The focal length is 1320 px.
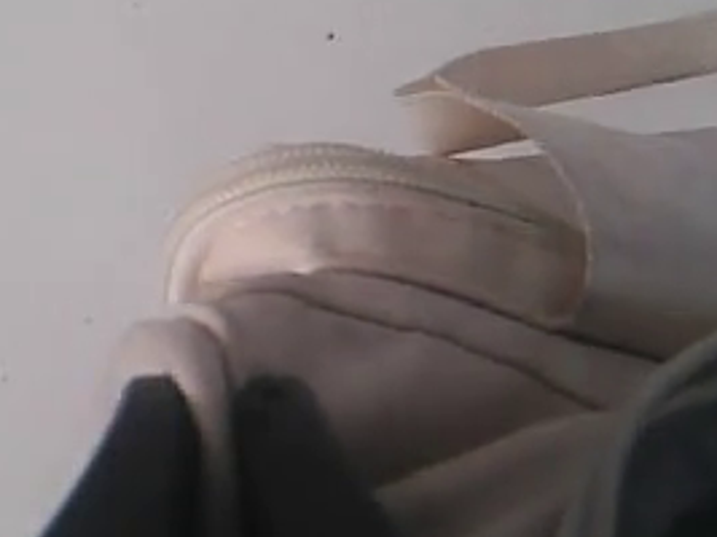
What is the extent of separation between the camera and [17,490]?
1.212ft

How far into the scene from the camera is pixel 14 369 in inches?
15.19

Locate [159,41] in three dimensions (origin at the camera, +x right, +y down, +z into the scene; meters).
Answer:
(-0.069, -0.079, 0.452)

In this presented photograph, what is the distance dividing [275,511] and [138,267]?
319 millimetres

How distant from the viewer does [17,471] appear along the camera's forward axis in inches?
14.64

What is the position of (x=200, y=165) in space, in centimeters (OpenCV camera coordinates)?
(-5.1, -3.3, 42.7)

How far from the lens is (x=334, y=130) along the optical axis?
43.9cm

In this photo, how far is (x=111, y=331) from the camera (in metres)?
0.393

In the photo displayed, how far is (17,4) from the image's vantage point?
45.6 centimetres

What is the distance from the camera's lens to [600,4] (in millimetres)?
478

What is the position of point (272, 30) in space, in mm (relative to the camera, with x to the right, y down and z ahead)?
(-30, -83, 459)

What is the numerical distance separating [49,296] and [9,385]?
30mm

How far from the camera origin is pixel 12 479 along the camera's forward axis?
1.215ft

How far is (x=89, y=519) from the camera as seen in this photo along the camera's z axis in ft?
0.296
